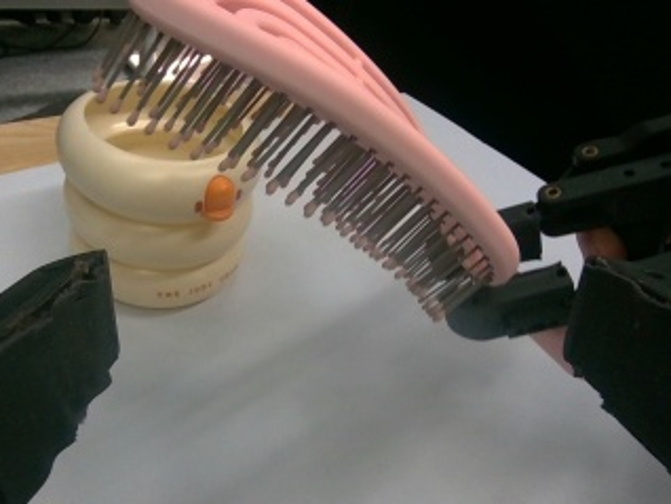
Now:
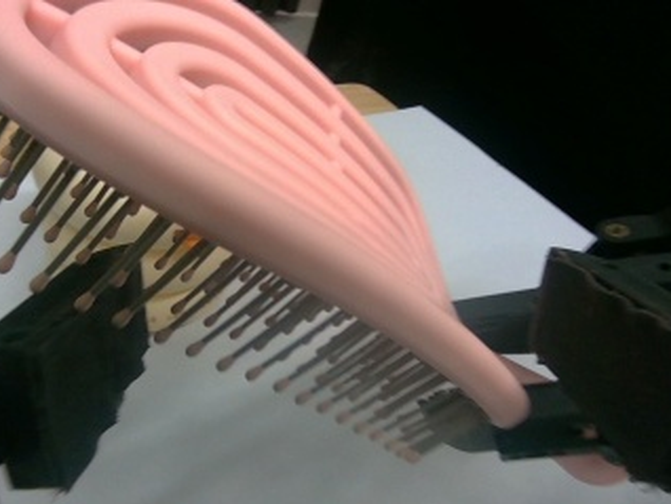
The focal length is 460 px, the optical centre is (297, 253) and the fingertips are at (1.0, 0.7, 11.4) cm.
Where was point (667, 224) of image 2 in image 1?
[630, 141]
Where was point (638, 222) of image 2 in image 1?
[606, 143]
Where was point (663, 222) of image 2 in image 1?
[626, 140]
